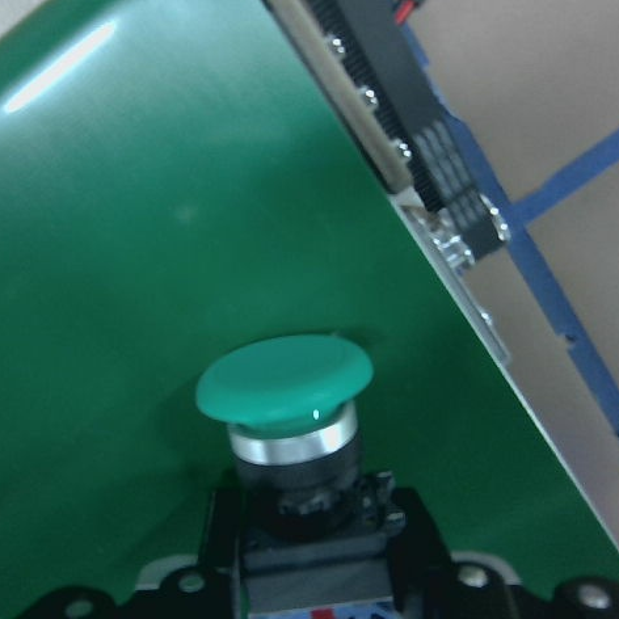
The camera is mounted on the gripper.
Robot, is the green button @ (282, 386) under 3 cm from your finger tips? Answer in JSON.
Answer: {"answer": false}
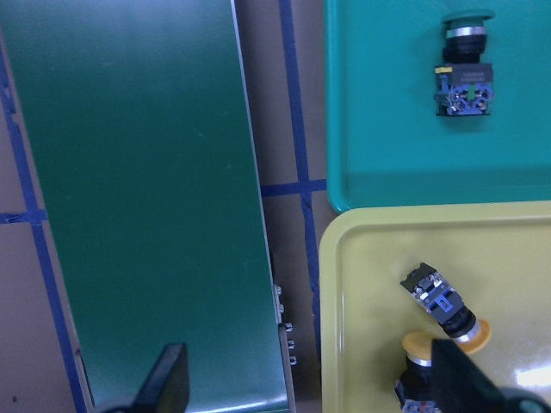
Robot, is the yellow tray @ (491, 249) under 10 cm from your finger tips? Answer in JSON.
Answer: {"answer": false}
